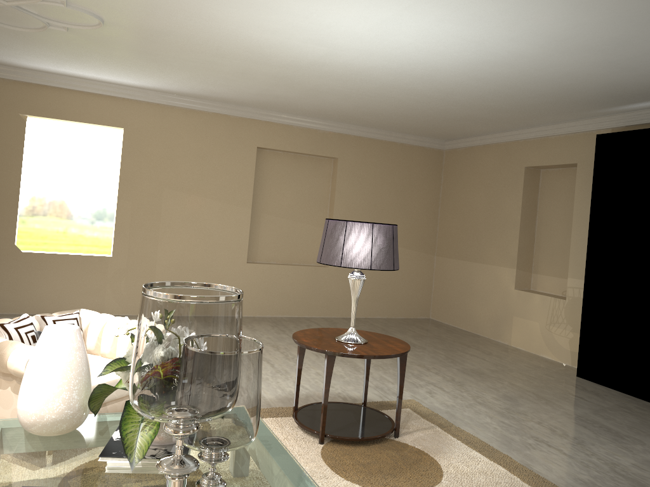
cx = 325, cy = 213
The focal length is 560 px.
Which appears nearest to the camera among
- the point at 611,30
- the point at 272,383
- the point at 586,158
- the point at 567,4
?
the point at 567,4

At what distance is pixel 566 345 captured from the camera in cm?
539

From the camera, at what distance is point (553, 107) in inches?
198

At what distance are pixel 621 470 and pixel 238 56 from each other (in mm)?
3642

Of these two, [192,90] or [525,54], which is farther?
[192,90]

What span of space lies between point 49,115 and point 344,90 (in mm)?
2933

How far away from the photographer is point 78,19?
3.77m

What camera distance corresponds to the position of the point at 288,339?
17.7 ft

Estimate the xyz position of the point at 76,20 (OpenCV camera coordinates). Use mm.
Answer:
(-1676, -1301, 3791)

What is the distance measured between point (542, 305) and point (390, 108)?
2.53 m

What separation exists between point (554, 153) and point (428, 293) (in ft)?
8.43

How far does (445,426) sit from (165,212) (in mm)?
3834

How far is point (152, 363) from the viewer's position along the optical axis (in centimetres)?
121

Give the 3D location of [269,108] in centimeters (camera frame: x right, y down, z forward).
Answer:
(-62, -118, 631)

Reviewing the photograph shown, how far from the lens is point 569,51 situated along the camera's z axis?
139 inches

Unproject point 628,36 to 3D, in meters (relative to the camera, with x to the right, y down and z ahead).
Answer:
(1.72, -1.00, 3.18)

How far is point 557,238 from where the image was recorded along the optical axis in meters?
5.91

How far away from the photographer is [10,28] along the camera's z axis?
4.04m

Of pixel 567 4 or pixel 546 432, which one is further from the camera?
pixel 546 432

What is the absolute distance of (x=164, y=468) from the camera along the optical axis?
128 cm

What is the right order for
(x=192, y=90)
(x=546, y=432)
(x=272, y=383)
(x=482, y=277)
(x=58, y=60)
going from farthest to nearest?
1. (x=482, y=277)
2. (x=192, y=90)
3. (x=58, y=60)
4. (x=272, y=383)
5. (x=546, y=432)

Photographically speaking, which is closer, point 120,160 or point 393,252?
point 393,252

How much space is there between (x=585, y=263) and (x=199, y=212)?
396 centimetres
